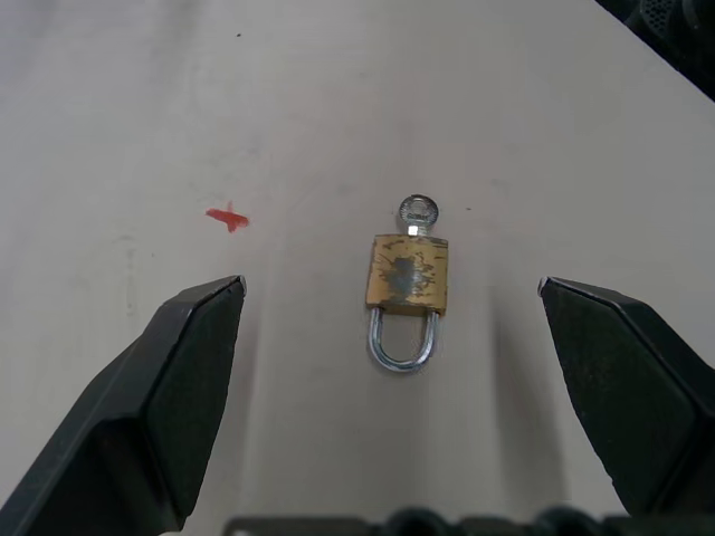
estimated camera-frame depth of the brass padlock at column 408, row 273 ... 0.122 meters
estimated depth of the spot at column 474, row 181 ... 0.146 meters
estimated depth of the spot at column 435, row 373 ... 0.121 meters
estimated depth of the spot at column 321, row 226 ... 0.143 meters
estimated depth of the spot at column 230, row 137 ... 0.161 meters
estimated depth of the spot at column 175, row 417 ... 0.066 meters
